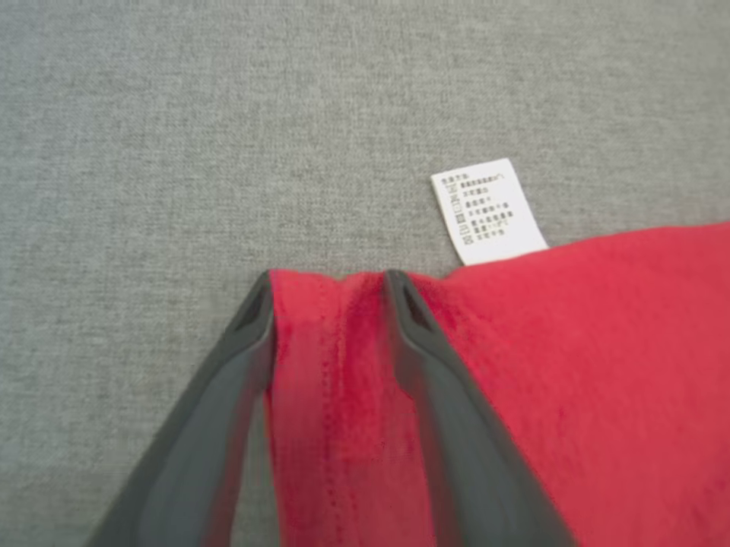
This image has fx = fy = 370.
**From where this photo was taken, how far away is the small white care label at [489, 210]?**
11.2 cm

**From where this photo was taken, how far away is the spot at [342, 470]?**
9.4 cm

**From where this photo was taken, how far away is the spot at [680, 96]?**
13.2 cm

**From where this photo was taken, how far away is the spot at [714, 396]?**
11.1 cm

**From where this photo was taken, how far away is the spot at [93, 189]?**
9.7 cm

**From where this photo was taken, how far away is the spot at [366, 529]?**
9.3 cm

